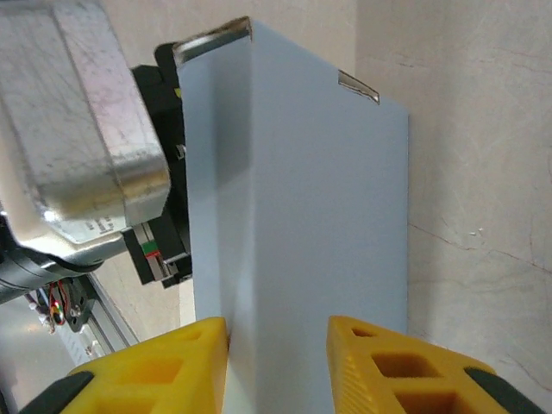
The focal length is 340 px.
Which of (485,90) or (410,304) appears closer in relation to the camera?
(485,90)

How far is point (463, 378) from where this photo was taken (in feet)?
0.194

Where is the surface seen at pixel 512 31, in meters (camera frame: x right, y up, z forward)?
(0.111, 0.082, 0.156)

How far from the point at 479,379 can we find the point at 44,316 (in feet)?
1.876

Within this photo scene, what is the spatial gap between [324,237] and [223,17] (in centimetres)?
22.3

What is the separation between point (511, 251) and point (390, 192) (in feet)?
0.212

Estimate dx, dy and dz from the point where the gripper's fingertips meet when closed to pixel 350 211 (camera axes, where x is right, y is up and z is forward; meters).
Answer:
(0.027, 0.034, 0.031)

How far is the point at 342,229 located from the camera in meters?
0.119

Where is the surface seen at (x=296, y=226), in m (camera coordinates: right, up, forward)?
(0.007, -0.005, 0.096)

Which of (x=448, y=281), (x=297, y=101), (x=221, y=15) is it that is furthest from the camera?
(x=221, y=15)

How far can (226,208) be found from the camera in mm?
89

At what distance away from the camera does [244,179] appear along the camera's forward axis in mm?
85

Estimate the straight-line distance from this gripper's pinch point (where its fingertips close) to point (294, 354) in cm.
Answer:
0.8

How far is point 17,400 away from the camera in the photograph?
1.853 ft

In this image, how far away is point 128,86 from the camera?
0.206ft

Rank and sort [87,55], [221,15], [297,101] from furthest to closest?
[221,15] → [297,101] → [87,55]

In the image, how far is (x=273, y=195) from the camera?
0.291 ft

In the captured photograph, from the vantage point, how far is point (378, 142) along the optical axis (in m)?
0.145

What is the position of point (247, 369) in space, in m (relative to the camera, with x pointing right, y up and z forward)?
(-0.006, -0.041, 0.085)

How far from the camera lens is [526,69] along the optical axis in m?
0.153

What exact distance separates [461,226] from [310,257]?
0.362 ft

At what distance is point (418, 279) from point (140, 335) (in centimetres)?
28.5

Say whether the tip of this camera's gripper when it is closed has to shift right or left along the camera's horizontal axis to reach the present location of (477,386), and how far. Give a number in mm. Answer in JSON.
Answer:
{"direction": "right", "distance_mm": 33}

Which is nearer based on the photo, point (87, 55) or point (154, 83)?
point (87, 55)

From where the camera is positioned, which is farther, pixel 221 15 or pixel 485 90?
pixel 221 15

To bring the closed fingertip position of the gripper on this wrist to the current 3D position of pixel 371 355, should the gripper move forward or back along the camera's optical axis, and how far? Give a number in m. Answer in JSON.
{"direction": "back", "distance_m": 0.025}

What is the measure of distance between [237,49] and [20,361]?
0.683 metres
